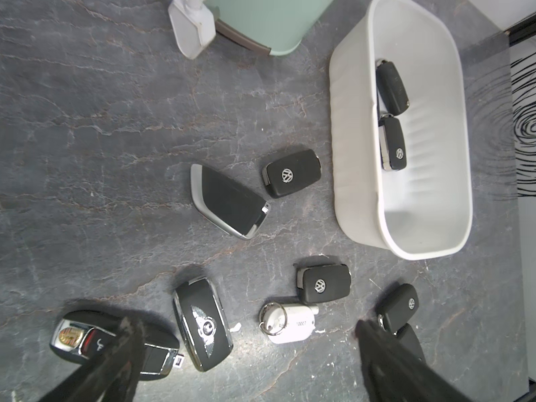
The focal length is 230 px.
Prompt: In this picture, the car key at (396, 310) is left of the gripper or right?
Response: right

Prompt: The car key at (396, 310) — how far ahead of the fingertips along the approach axis?
Response: 12.3 cm

